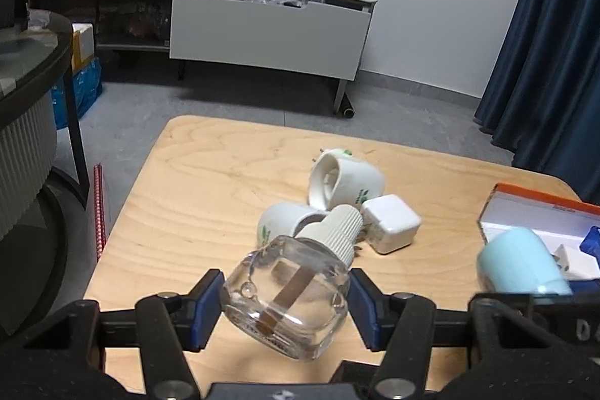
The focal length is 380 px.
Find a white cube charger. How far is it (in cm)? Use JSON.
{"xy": [392, 224], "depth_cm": 28.7}
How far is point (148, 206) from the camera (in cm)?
30.0
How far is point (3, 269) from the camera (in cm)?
60.3
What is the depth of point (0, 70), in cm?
33.7
